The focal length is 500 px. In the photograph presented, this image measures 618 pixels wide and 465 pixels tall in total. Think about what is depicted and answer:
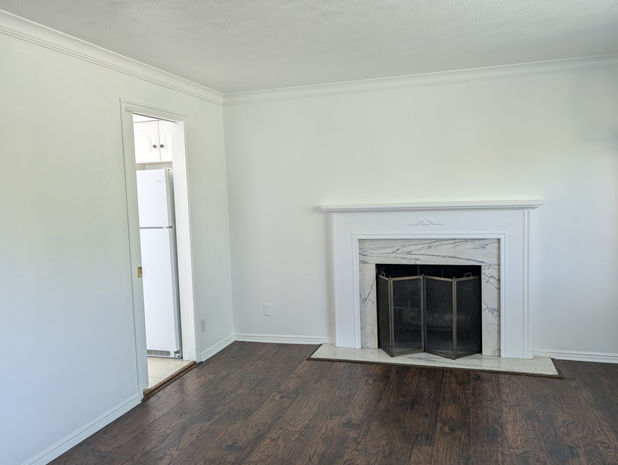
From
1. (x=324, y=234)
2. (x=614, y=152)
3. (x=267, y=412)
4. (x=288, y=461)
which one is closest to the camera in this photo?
(x=288, y=461)

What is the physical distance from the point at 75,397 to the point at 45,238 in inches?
38.1

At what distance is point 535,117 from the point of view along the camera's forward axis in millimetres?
3997

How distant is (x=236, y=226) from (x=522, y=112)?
2.69m

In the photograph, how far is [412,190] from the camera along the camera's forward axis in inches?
170

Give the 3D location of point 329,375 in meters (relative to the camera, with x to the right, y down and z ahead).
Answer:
(0.16, 1.12, 3.88)

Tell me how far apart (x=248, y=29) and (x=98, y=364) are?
2.22 m

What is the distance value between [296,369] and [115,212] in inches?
73.6

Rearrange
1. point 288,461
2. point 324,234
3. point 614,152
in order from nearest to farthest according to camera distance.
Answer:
1. point 288,461
2. point 614,152
3. point 324,234

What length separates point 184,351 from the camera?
4286 millimetres

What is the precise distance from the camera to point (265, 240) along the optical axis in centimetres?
473

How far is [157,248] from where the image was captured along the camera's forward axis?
4.24 m

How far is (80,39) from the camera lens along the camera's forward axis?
117 inches

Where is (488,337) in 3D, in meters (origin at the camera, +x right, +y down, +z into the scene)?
(1.48, 0.87, 4.12)

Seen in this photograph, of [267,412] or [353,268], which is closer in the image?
[267,412]

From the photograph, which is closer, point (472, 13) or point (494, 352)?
point (472, 13)

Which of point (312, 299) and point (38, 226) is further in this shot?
point (312, 299)

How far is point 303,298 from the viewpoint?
4.68m

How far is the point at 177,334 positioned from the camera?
4296mm

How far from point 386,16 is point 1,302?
2.51 meters

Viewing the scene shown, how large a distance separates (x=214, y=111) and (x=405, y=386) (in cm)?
290

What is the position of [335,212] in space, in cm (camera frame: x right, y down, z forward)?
(23, -17, 442)

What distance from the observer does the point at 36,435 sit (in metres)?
2.66
